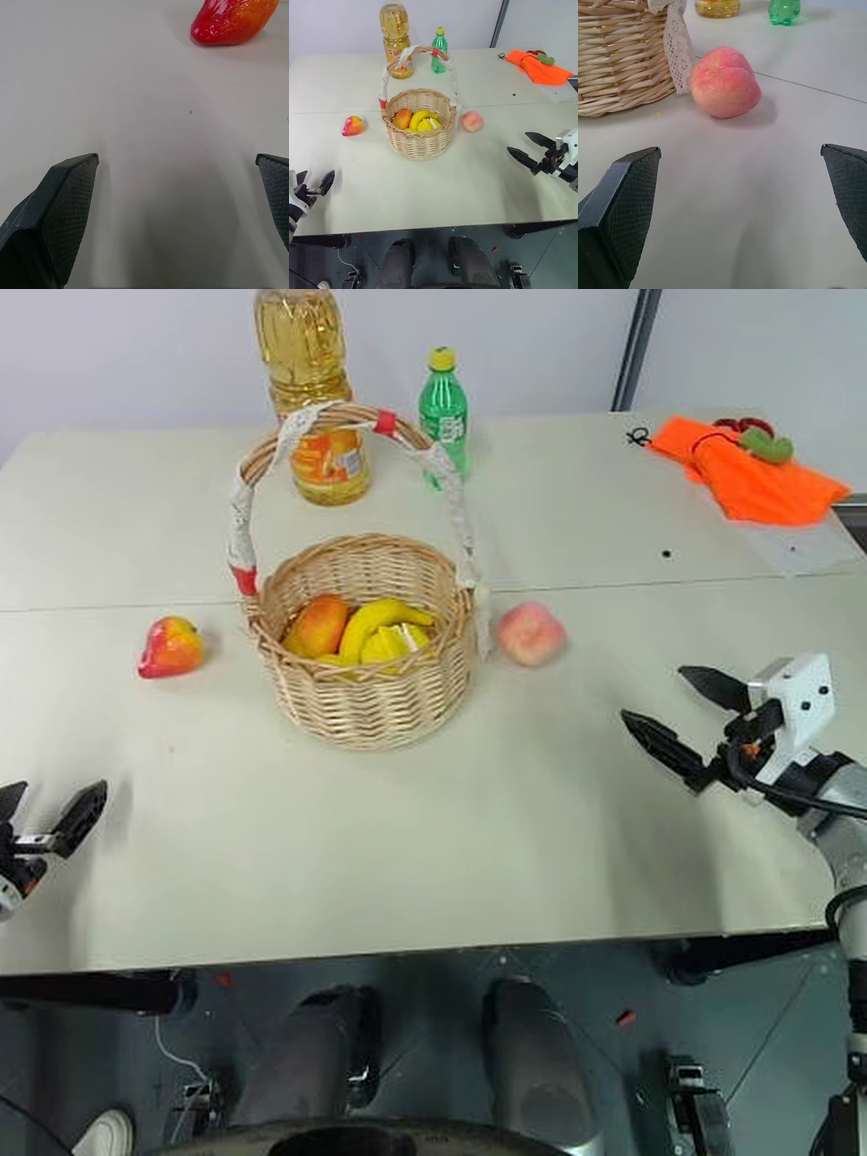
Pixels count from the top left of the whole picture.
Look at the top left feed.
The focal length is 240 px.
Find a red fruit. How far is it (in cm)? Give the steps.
Position in the image: (233, 20)
Endpoints: (192, 22), (266, 22)
Apparent size = 266 − 192 = 74 px
Real size ≈ 5.9 cm
Depth = focal length × real size ÷ apparent size = 240 × 5.9 ÷ 74 = 19.1 cm
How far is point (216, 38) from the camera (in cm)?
18.9
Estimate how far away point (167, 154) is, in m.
0.119
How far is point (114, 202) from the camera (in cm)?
10.3
